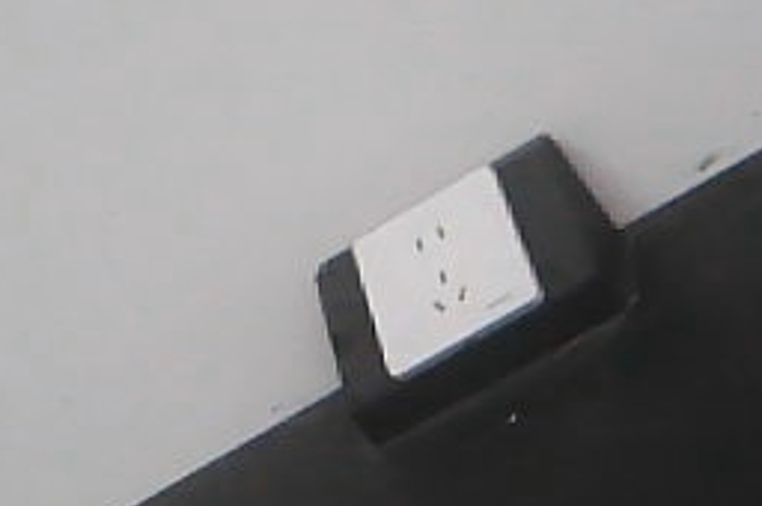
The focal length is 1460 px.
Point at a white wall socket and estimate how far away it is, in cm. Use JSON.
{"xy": [442, 269], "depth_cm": 70.5}
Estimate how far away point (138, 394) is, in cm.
79.6
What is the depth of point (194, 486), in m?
0.80
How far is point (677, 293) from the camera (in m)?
0.65
